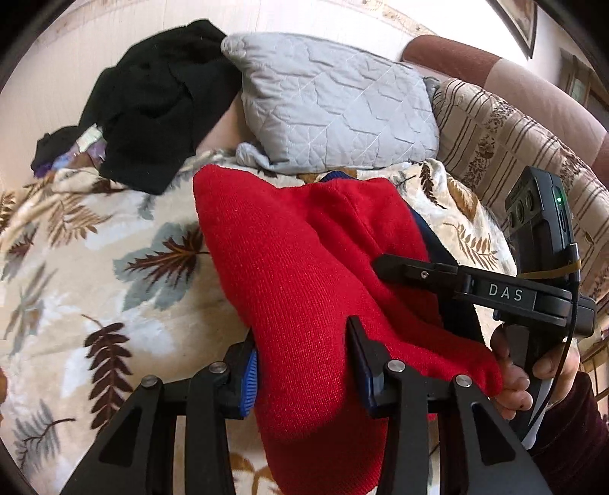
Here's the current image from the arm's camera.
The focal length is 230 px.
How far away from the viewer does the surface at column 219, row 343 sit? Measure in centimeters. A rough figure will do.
21

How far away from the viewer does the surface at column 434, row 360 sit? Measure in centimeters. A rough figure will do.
12

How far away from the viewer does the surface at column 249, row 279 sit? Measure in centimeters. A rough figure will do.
11

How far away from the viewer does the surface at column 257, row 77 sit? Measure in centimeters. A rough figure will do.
33

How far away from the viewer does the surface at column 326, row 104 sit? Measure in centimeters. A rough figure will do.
38

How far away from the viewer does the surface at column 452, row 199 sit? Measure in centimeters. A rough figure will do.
49

